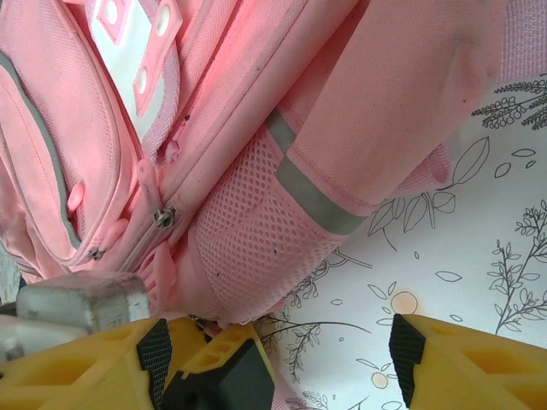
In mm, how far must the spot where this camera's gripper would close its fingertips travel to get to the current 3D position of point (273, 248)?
41

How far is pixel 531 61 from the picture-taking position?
118mm

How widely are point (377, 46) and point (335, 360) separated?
0.15 meters

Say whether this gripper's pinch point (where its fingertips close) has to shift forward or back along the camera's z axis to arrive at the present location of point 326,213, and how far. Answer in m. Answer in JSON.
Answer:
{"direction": "forward", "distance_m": 0.023}

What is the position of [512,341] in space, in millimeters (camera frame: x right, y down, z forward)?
(51, 30, 72)

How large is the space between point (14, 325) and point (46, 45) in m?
0.22

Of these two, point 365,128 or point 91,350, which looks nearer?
point 91,350

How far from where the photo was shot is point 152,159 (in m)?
0.17

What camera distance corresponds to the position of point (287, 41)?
119 millimetres

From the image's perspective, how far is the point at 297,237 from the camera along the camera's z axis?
4.88 inches

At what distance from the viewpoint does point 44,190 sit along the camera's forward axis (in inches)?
10.61

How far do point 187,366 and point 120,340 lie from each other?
0.08 m

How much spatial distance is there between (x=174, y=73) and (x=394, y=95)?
98 mm

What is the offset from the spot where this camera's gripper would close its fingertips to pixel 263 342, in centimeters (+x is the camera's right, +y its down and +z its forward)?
(-0.9, 5.2, 11.7)

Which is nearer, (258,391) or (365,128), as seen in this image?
(365,128)

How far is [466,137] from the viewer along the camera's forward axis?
0.433 ft

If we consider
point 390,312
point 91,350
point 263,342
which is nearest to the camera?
point 91,350

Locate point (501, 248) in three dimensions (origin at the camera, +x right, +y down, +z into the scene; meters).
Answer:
(0.087, 0.017, 0.127)

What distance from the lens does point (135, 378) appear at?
7.3 cm

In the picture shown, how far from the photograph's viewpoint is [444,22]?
88 mm

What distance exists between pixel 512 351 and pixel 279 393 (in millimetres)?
169

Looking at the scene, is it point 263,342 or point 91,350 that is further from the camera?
point 263,342

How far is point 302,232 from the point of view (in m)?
0.12

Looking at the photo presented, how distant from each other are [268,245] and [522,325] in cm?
10.1

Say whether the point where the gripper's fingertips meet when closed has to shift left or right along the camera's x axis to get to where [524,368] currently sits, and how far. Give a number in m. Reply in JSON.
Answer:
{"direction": "right", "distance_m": 0.047}

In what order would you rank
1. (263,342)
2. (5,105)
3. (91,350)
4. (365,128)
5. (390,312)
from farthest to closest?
(5,105), (263,342), (390,312), (365,128), (91,350)

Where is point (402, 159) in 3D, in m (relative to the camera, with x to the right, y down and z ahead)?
(0.040, -0.015, 0.106)
